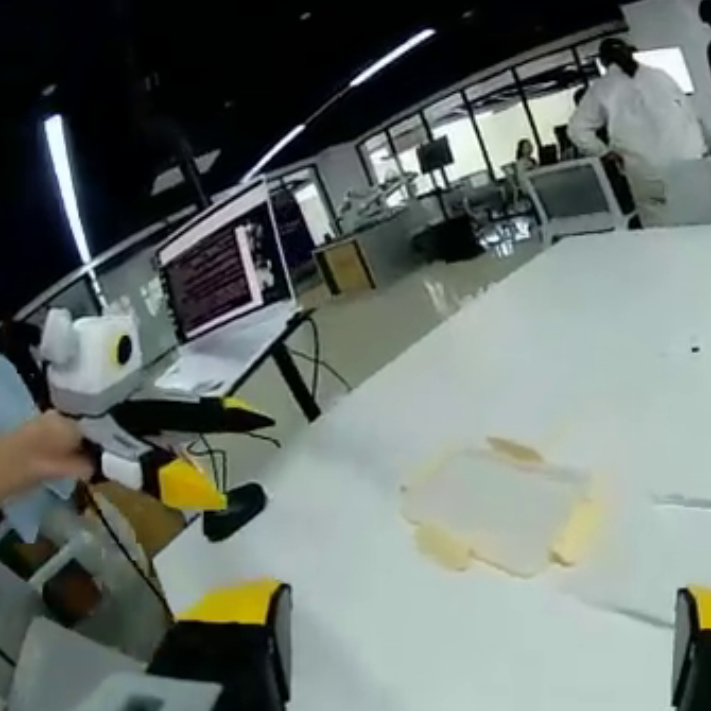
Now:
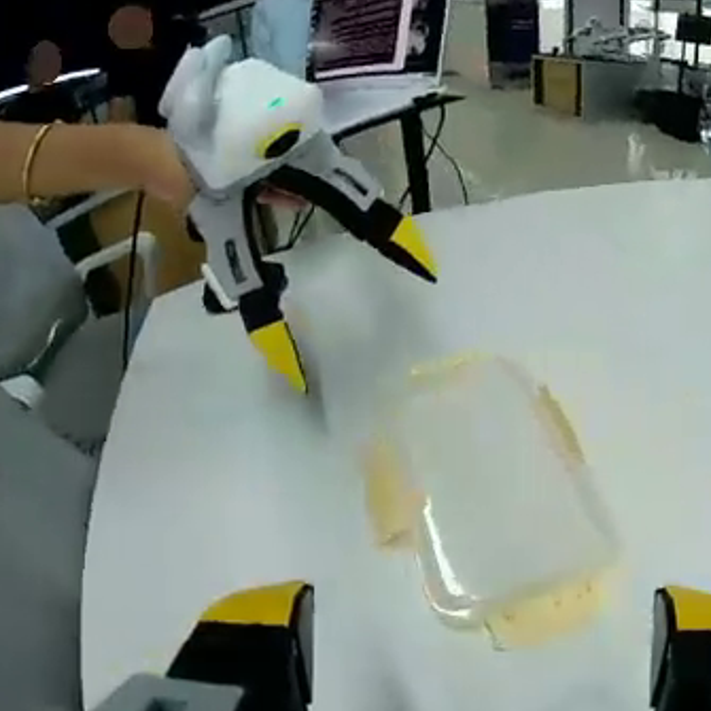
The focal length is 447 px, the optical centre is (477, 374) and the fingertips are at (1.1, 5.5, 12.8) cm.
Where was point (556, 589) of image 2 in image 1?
[573, 521]
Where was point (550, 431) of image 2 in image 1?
[511, 462]
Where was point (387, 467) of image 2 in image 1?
[440, 539]
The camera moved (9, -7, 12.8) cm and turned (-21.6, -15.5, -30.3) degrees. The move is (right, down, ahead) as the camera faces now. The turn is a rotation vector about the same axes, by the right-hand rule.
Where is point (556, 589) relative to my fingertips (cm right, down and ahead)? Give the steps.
In image 1: (573, 521)
Lens distortion: large, but it mostly cancels out here
Without the rotation = (573, 521) rotated by (21.6, 15.5, 30.3) degrees = (646, 418)
Shift in y = 418 - 589 = -171 px
Pixels from centre = 418 - 374 = 44 px
Depth = (focal length · move down - pixels from centre · move ahead) / shift = (447 · (-7) - 44 · 12.8) / (-171) = (-3129 - 563.2) / (-171) = -3692.2 / (-171) = 21.6 cm
Right of the camera ≈ 4.2 cm
Down from the camera ≈ 11.5 cm
From the fingertips = (right, down, depth) - fingertips = (4.2, 11.5, 21.6) - (1.1, 5.5, 12.8) = (3.1, 6.0, 8.8) cm
Between the fingers? no
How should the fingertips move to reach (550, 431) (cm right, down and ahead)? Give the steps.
In image 1: (511, 462)
Lens distortion: small
Without the rotation = (511, 462) rotated by (21.6, 15.5, 30.3) degrees = (626, 337)
Shift in y = 337 - 431 = -94 px
Pixels from centre = 337 - 374 = -37 px
Depth = (focal length · move down - pixels from centre · move ahead) / shift = (447 · (-7) - (-37) · 12.8) / (-94) = (-3129 - (-473.6)) / (-94) = -2655.4 / (-94) = 28.2 cm
Right of the camera = (x - centre x) · depth / focal length = (550 - 477) · 28.2 / 447 = 4.6 cm
Down from the camera = (y - centre y) · depth / focal length = (431 - 374) · 28.2 / 447 = 3.6 cm
From the fingertips = (right, down, depth) - fingertips = (4.6, 3.6, 28.2) - (1.1, 5.5, 12.8) = (3.5, -1.9, 15.4) cm
Between the fingers? no
